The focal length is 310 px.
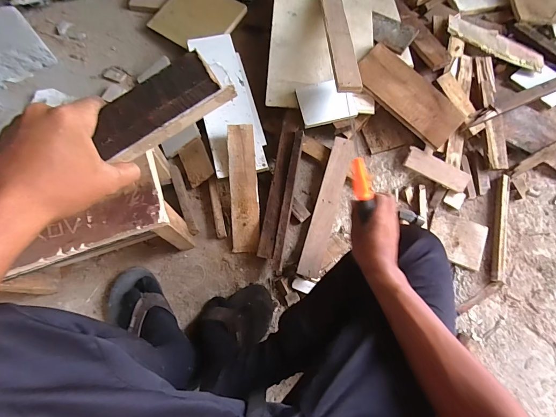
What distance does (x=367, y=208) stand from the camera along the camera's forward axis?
0.49 m

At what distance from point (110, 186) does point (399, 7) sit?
95.5 cm

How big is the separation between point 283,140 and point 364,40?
0.35 metres

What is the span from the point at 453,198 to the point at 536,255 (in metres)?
0.24

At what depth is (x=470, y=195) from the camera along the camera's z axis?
2.612 feet

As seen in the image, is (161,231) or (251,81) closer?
(161,231)

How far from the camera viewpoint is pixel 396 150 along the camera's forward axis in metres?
0.80

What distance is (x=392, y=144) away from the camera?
0.79m

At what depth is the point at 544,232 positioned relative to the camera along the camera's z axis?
78.3cm

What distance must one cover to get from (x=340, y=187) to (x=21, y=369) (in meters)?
0.63

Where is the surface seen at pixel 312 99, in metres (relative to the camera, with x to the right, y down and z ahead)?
(0.084, -0.268, 0.765)

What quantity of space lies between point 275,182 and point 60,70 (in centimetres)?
69.0

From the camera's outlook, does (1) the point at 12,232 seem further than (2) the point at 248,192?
No

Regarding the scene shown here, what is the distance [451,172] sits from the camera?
0.79 meters

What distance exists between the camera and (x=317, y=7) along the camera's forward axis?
2.673 ft

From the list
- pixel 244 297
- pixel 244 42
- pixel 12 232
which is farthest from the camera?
pixel 244 42

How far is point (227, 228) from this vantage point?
72.5 centimetres

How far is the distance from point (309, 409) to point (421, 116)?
2.224 feet

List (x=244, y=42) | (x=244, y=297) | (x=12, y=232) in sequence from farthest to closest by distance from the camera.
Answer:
(x=244, y=42) > (x=244, y=297) > (x=12, y=232)

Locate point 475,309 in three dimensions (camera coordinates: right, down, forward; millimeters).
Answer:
(462, 236, 729)

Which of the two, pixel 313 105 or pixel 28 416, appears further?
pixel 313 105

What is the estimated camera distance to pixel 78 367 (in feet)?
0.94

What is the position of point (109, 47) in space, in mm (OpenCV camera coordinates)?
(-479, -456, 886)
